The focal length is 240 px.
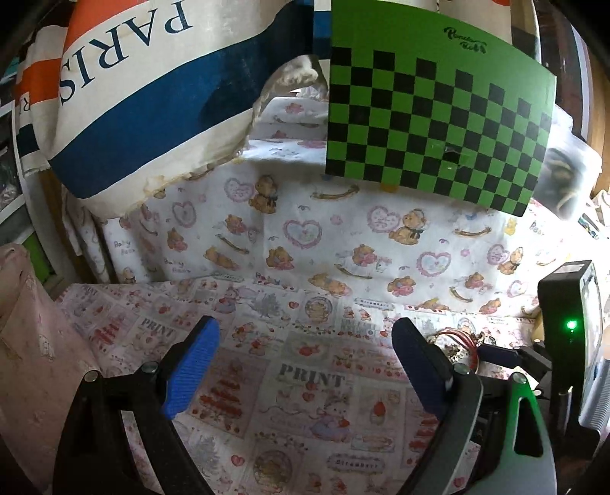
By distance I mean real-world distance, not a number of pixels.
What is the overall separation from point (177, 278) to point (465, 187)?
0.34 meters

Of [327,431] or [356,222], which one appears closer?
[327,431]

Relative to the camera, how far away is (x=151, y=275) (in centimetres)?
32.6

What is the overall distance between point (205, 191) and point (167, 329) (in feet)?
0.50

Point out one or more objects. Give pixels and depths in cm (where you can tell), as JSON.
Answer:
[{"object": "green checkered board", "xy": [439, 126], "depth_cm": 11.5}, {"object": "green light", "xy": [571, 324]}, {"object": "jewelry", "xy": [454, 339], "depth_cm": 20.1}]

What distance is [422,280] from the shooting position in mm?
219

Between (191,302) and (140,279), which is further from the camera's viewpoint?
(140,279)

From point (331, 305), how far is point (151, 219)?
0.24 meters

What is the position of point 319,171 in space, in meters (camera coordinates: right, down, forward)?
(0.013, -0.067, 0.180)

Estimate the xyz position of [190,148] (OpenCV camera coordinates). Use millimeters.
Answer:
(-97, -91, 171)

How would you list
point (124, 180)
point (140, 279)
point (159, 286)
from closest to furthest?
point (124, 180), point (159, 286), point (140, 279)

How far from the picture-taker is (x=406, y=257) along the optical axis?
8.18 inches

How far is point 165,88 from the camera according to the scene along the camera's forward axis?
0.404ft

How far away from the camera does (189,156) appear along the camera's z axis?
6.95 inches

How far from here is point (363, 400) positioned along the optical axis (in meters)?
0.16

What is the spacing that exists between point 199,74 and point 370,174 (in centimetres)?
15.6

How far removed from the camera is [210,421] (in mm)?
139

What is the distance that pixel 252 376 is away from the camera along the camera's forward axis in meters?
0.17
